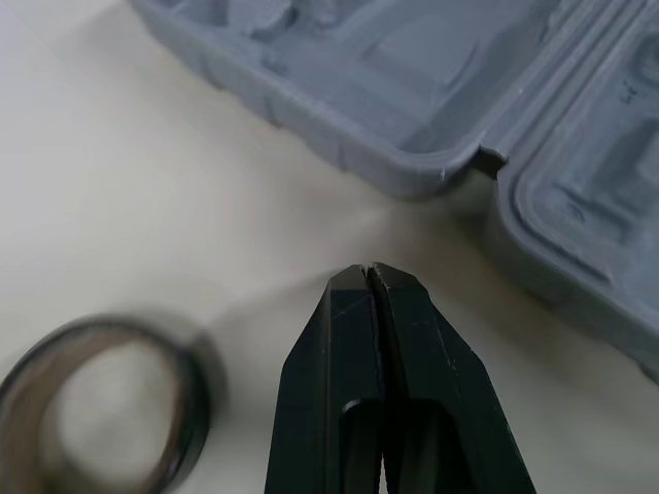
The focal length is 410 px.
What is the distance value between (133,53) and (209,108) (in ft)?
0.125

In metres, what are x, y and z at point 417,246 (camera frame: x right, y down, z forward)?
(0.022, 0.001, 0.105)

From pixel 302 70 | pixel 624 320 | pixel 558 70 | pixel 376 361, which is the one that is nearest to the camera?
pixel 376 361

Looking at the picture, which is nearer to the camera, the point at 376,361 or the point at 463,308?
the point at 376,361

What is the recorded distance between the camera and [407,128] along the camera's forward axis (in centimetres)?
12.3

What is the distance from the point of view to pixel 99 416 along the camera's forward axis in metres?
0.089

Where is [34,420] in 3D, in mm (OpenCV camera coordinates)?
(-65, 39, 87)

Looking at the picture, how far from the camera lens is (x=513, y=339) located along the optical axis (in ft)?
0.305

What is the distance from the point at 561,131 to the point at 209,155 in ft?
0.317

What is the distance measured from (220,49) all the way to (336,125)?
0.046 meters

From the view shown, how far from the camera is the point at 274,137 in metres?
0.122

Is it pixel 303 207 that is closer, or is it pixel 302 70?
pixel 303 207

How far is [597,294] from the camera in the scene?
0.273ft

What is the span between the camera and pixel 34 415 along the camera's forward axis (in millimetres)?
88

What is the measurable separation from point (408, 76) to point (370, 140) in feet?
0.141

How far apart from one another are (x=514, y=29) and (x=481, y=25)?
0.011 m

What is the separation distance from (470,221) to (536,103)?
0.036 meters

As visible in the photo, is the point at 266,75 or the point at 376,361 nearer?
the point at 376,361

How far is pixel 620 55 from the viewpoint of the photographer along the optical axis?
111 millimetres

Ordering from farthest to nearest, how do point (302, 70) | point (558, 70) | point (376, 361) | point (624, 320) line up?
1. point (302, 70)
2. point (558, 70)
3. point (624, 320)
4. point (376, 361)

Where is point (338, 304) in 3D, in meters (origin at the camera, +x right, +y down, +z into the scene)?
(0.001, 0.011, 0.075)

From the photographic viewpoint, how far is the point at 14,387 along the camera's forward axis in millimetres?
88

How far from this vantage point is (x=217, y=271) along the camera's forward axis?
0.104 metres
